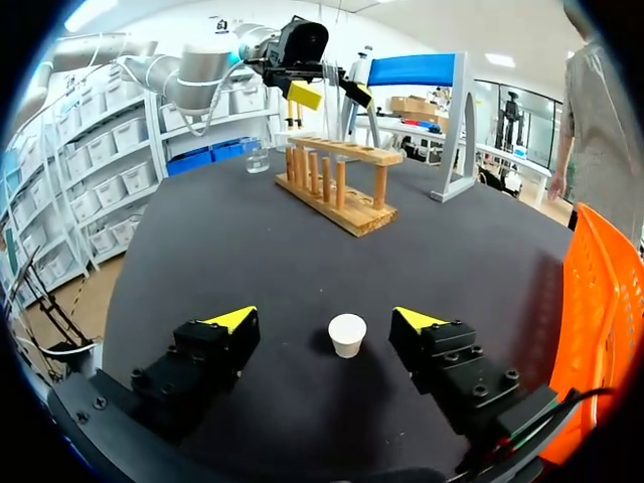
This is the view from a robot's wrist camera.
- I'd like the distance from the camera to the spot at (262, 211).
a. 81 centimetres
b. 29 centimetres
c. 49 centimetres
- b.
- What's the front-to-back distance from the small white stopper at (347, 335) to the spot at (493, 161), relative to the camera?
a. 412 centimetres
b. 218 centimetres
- b.
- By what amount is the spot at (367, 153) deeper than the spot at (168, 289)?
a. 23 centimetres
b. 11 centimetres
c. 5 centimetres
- c.
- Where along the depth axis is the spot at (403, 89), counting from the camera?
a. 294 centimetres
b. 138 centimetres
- a.
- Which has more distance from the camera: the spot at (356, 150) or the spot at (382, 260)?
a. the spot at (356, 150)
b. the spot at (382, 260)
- a.
